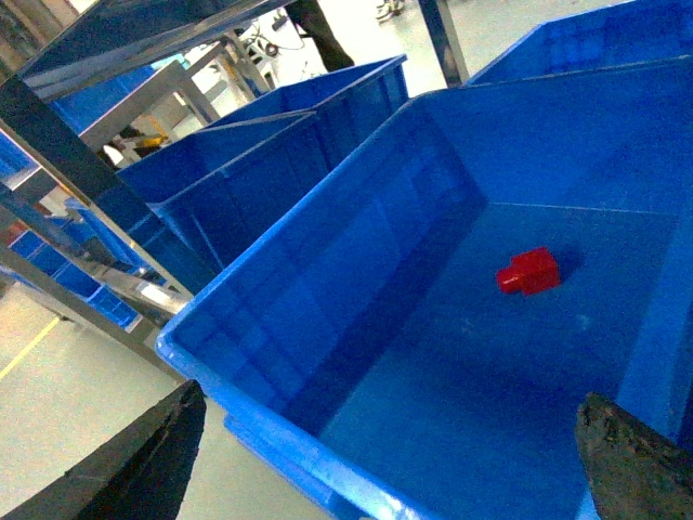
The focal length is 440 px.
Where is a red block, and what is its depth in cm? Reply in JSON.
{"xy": [530, 272], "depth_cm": 43.1}
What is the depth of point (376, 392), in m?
0.42
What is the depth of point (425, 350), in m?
0.44
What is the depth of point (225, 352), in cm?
38.5
